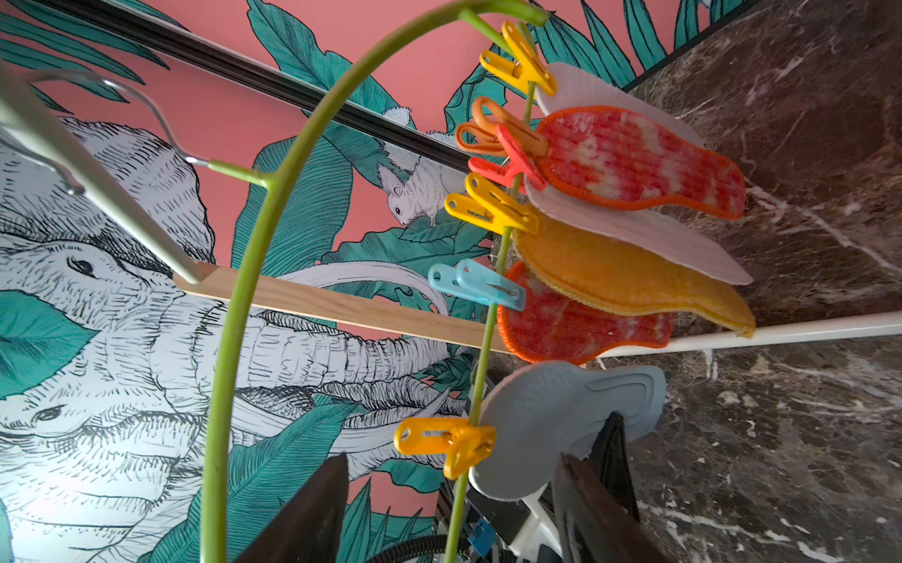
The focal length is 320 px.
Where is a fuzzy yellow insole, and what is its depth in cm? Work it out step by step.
Pixel: (618, 278)
Opposite edges: (621, 314), (645, 250)
Apparent size = √((645 - 621)² + (314 - 250)²) = 68 px
Physical size ≈ 4.5 cm
Distance = focal length × physical size / apparent size = 320 × 4.5 / 68 = 21.2 cm
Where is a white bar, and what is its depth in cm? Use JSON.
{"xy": [712, 341], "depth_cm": 27.9}
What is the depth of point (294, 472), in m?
0.635
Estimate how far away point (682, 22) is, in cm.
39.2
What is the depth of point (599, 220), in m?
0.189
